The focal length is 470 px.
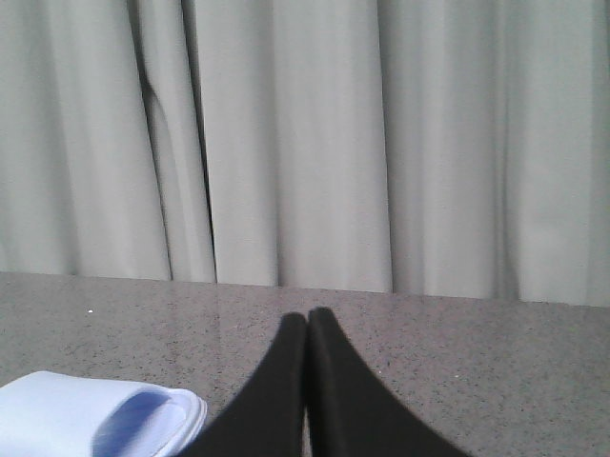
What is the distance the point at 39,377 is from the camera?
0.300 metres

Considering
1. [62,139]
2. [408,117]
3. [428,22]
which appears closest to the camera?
[428,22]

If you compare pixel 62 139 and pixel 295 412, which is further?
pixel 62 139

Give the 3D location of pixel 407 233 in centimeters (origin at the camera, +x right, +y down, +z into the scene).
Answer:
(13.8, 2.1, 65.0)

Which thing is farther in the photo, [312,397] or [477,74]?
[477,74]

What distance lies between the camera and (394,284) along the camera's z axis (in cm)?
67.0

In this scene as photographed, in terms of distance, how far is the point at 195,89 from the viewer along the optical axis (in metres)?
0.675

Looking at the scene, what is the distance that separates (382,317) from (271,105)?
0.325m

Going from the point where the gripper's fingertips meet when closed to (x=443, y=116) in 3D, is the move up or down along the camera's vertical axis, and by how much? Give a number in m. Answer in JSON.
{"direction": "up", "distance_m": 0.160}

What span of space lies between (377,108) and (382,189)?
10.9 cm

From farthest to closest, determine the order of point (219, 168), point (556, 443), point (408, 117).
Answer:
point (219, 168)
point (408, 117)
point (556, 443)

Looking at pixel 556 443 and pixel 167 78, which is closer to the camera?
pixel 556 443

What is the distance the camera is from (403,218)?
25.48 inches

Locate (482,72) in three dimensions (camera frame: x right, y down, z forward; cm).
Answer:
(21.3, -17.9, 57.5)

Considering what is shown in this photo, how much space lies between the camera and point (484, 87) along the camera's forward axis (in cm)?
57.9

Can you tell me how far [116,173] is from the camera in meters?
0.706

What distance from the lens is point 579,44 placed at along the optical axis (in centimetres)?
54.2

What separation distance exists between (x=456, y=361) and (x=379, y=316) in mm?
125

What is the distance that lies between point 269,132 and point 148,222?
236mm

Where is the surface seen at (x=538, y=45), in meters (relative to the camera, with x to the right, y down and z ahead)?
(0.271, -0.205, 0.556)

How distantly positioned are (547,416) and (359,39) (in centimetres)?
45.7

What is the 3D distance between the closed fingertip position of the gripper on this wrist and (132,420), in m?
0.211

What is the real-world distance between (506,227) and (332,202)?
234 mm

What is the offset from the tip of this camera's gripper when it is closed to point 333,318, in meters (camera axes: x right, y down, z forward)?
(0.005, -0.009, -0.011)

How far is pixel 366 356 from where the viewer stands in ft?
1.619

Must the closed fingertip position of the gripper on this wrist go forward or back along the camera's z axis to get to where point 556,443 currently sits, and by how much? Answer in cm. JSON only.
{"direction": "forward", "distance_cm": 24.5}

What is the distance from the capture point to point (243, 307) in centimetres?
62.0
